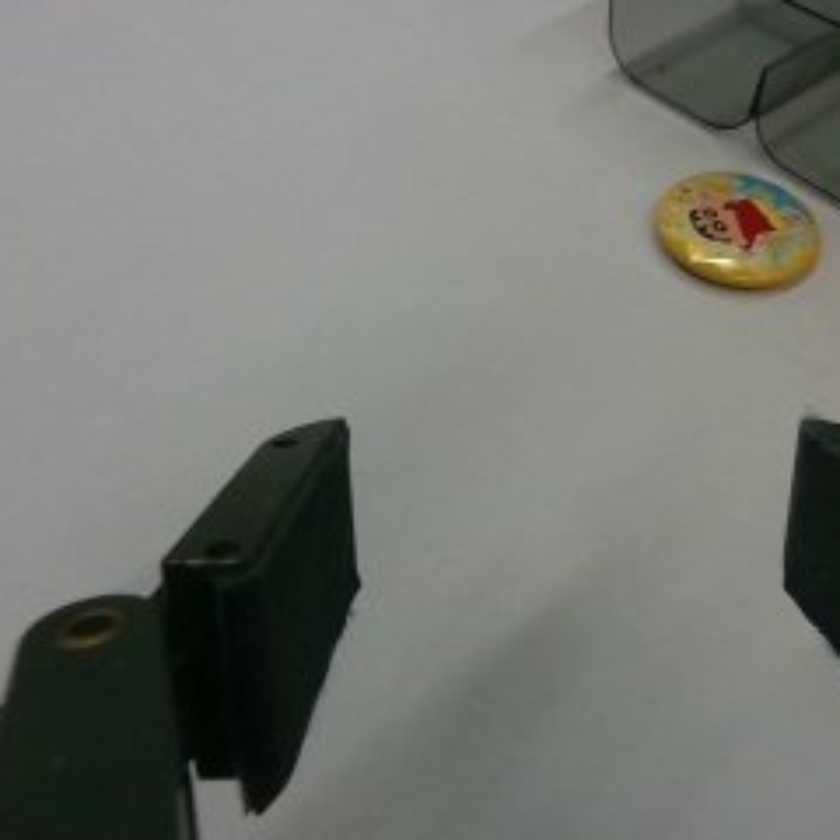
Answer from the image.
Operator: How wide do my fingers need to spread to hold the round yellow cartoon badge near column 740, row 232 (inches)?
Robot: Probably around 1.7 inches.
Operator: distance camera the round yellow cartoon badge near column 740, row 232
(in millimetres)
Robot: The round yellow cartoon badge near column 740, row 232 sits about 199 millimetres away.
